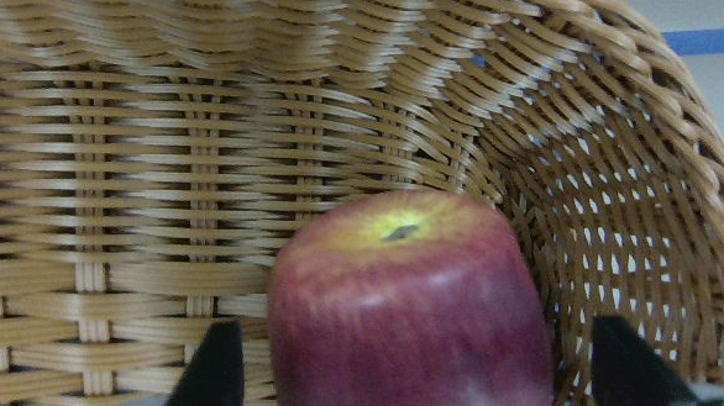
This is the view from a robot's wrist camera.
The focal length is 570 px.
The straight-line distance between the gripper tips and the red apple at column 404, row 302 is 24 millimeters.
